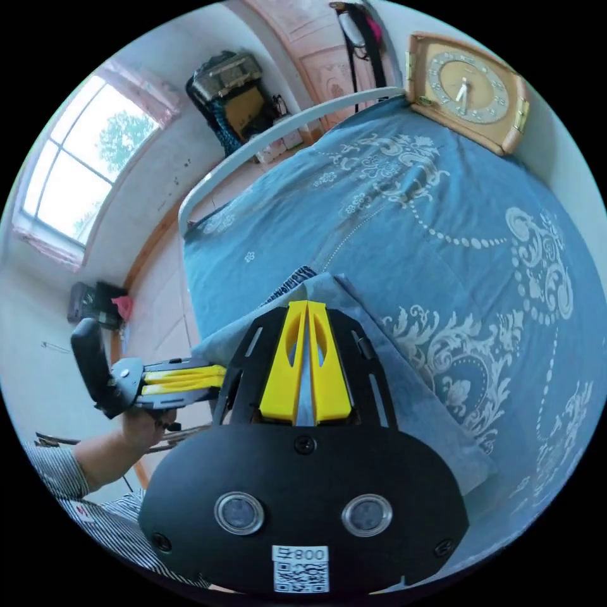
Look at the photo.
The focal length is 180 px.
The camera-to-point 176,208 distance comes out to 177.6 cm.
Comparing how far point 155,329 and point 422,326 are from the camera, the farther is point 155,329.
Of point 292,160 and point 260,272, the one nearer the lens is point 260,272.
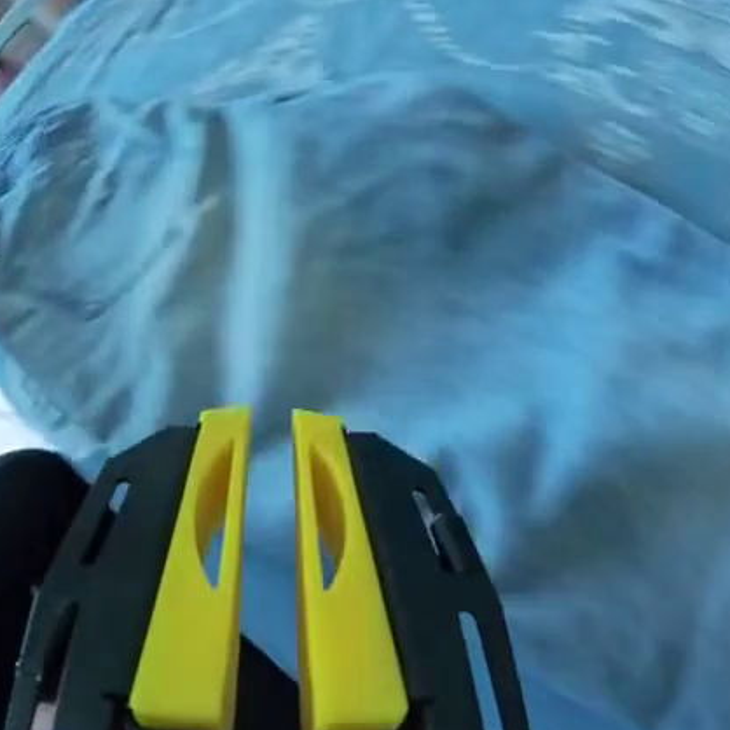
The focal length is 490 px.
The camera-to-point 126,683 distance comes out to 5.2 cm.
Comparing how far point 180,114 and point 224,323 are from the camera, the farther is point 180,114.
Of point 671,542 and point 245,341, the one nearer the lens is point 671,542.
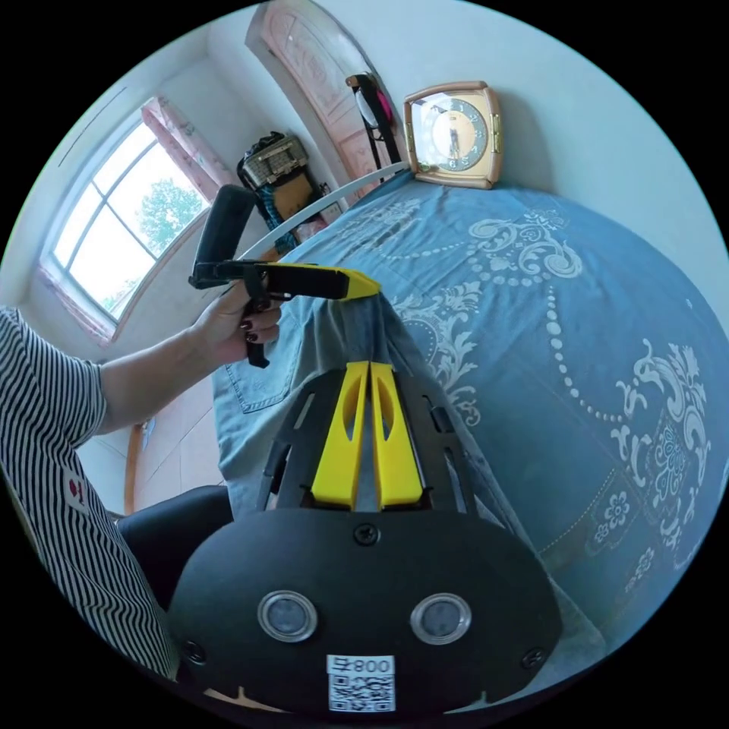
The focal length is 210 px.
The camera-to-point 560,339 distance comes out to 19.5 cm.
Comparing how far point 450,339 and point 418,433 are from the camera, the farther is point 450,339.
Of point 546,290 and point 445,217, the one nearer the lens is point 546,290.
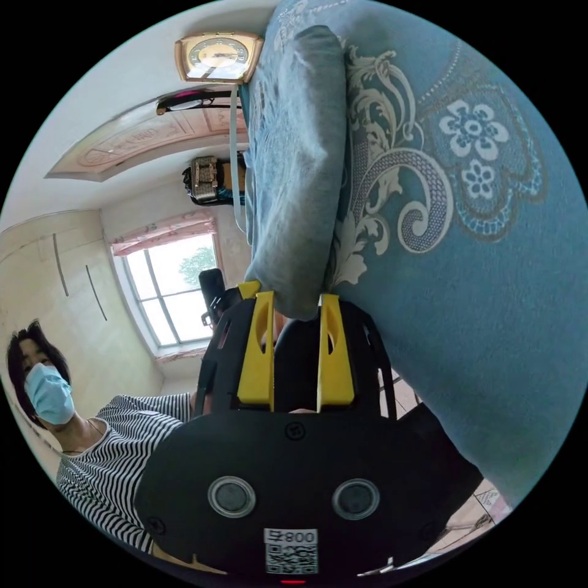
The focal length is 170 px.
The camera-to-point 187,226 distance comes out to 217.9 cm.
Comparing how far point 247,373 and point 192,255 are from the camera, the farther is point 192,255.
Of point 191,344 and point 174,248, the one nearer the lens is point 174,248.
